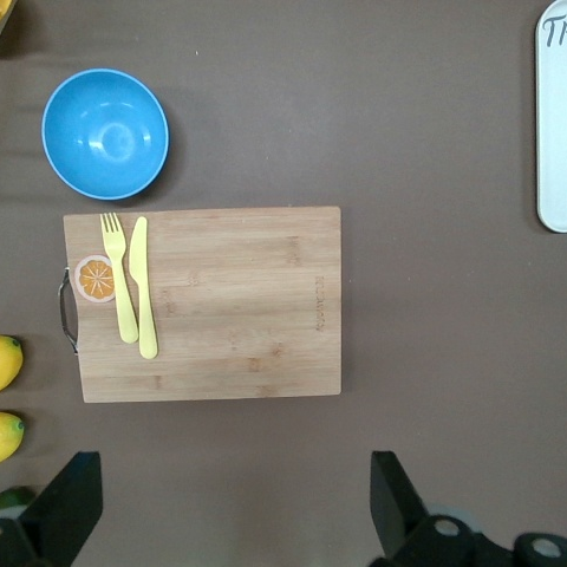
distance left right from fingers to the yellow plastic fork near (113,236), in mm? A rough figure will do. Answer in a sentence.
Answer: Laterally, the yellow plastic fork near (113,236) lies away from the gripper tips by 169 mm to the left.
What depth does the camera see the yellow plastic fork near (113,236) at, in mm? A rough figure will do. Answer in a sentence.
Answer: In this image, the depth of the yellow plastic fork near (113,236) is roughly 537 mm.
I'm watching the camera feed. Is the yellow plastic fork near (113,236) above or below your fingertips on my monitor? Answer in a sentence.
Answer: In the 2D image, the yellow plastic fork near (113,236) is above the fingertips.
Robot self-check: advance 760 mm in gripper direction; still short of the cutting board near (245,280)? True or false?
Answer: False.
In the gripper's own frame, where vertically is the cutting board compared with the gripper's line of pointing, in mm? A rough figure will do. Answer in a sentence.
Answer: Looking through the wrist camera, the vertical separation between the gripper's forward line and the cutting board is 38 mm up.
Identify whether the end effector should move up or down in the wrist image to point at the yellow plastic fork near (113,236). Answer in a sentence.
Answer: In image space, the end effector points at the yellow plastic fork near (113,236) after moving up.
